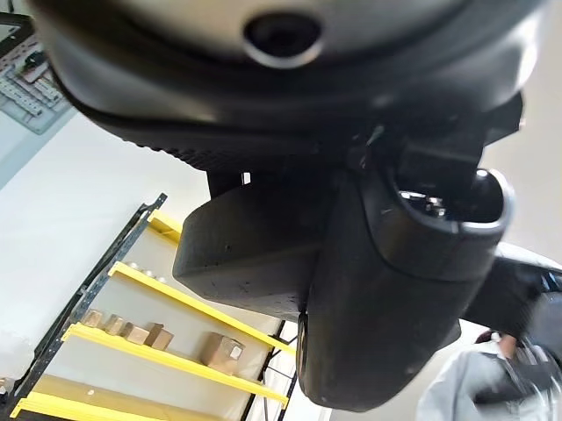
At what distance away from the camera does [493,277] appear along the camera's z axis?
0.194 meters

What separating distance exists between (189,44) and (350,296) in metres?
0.072

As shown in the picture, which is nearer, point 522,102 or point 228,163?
point 522,102

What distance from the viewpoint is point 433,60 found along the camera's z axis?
0.051 m

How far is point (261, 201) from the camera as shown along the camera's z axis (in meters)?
0.101

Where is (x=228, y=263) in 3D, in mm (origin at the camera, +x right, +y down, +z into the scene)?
(-26, 17, 107)

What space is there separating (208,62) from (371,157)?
4.2 centimetres

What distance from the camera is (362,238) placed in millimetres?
69

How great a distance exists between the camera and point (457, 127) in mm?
60

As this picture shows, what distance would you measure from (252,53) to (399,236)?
0.051 metres

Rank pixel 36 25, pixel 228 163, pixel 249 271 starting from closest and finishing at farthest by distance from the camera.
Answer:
pixel 36 25 → pixel 228 163 → pixel 249 271

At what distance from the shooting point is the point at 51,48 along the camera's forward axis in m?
0.052

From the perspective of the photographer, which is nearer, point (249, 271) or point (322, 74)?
point (322, 74)

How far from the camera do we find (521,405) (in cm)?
23.3

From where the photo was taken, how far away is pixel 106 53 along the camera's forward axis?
52 millimetres

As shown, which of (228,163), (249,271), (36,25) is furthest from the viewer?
(249,271)

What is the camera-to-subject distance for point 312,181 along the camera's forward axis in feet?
0.280

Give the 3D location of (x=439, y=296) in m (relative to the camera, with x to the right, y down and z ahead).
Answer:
(0.037, 0.020, 0.068)

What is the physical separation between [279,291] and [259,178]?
4.6cm

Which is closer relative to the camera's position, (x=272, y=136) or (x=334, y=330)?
(x=272, y=136)

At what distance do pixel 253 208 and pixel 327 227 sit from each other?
3.6cm

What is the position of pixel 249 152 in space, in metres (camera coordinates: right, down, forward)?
(-0.011, -0.017, 0.068)

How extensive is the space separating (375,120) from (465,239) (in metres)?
0.034
